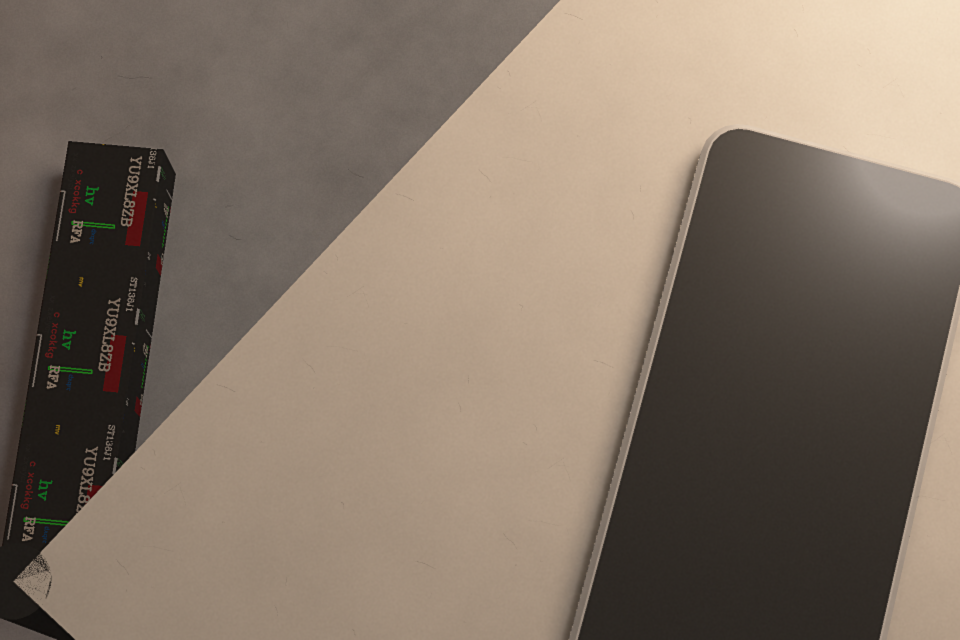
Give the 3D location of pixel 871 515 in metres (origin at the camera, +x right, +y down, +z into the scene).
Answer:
(0.098, 0.049, 0.448)

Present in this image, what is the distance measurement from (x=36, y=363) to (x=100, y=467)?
57 millimetres

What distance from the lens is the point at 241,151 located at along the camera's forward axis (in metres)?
0.865

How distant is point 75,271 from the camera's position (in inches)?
31.99

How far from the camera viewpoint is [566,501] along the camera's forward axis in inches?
18.02

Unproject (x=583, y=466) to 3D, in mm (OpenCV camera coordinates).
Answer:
(27, 38, 460)

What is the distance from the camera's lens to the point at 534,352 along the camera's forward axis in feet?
1.535

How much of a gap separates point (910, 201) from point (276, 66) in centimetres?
46.8

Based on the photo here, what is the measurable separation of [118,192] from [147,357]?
7.8cm

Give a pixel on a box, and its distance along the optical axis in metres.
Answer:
(91, 335), 0.805 metres

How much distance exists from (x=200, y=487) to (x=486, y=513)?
7.4 cm

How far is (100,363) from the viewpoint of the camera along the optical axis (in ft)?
2.629

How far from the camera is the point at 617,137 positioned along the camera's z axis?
0.483 m

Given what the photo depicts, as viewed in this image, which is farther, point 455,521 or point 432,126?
point 432,126

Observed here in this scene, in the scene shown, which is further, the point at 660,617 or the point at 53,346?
the point at 53,346

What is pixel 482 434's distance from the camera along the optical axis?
46.2cm

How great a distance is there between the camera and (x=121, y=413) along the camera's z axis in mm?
795

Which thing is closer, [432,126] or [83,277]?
[83,277]
